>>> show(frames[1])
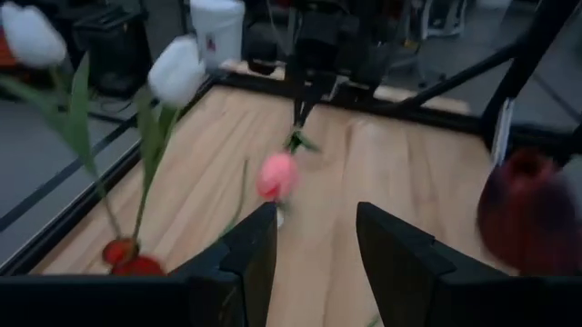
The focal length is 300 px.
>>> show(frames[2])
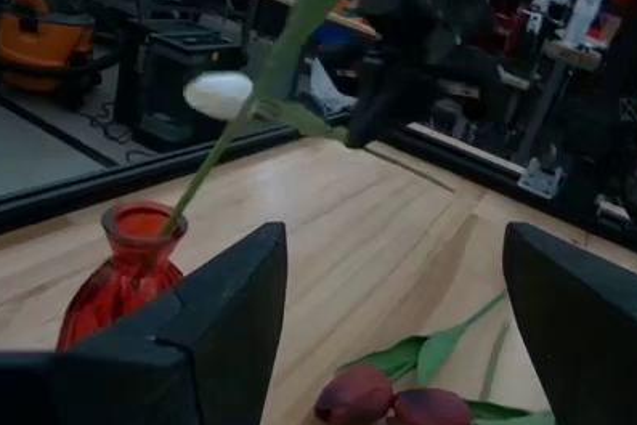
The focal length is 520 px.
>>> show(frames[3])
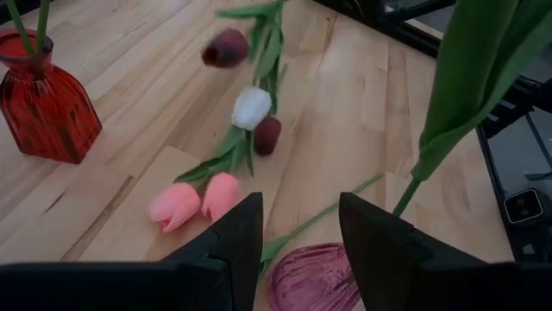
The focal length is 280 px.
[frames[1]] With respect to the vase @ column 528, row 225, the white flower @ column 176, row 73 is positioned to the left in the frame.
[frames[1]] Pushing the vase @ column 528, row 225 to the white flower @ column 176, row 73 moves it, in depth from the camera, farther
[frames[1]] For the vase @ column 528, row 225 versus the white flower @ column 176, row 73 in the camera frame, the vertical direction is down.
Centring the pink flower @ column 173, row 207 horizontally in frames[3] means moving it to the right.
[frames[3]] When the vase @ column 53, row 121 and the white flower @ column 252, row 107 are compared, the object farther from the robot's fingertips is the vase.
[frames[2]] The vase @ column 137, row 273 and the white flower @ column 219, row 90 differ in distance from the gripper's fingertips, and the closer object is the white flower.
